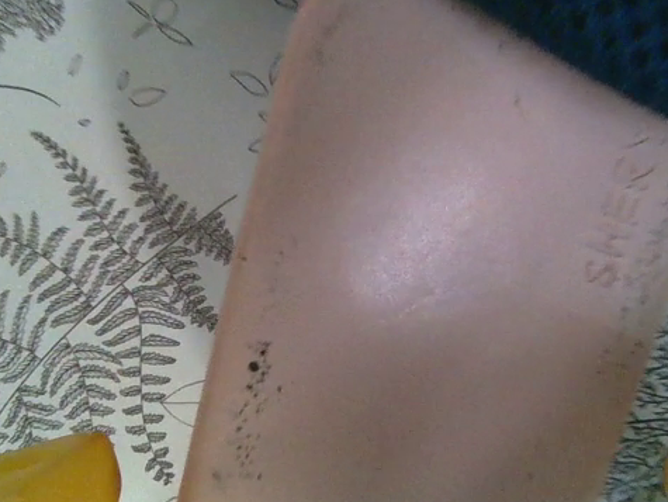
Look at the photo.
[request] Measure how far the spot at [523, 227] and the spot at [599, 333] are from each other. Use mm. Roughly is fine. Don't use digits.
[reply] Twenty-two millimetres.
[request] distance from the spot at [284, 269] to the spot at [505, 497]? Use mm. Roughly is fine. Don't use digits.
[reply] Fifty-two millimetres.
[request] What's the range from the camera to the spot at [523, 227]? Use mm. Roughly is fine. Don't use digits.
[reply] Seventy-seven millimetres.
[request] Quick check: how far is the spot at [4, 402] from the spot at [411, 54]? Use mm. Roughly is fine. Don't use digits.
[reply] One hundred fifty-eight millimetres.
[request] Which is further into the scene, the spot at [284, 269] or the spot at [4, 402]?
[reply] The spot at [4, 402].
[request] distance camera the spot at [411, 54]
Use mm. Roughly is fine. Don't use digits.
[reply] Seventy millimetres.
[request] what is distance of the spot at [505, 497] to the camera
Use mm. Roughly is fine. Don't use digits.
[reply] Eighty-six millimetres.
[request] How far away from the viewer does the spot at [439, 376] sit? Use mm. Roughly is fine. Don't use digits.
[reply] Eighty-one millimetres.
